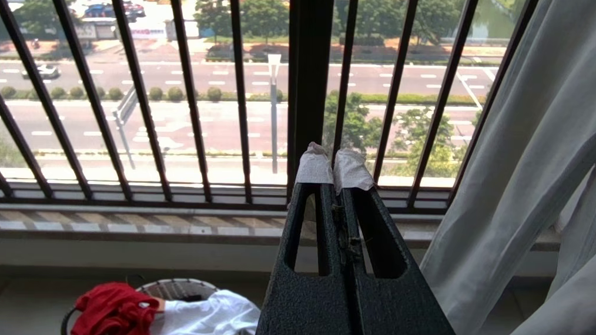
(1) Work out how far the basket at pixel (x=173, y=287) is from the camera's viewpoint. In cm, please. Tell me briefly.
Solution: The basket at pixel (x=173, y=287) has a depth from the camera of 98.8 centimetres.
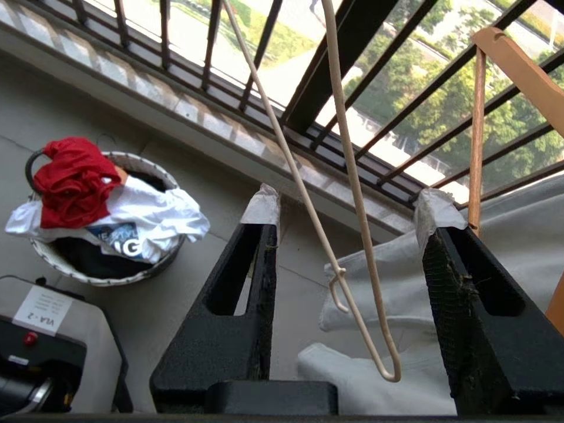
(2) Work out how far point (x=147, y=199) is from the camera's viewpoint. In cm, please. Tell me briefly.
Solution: Point (x=147, y=199) has a depth from the camera of 105.5 centimetres.
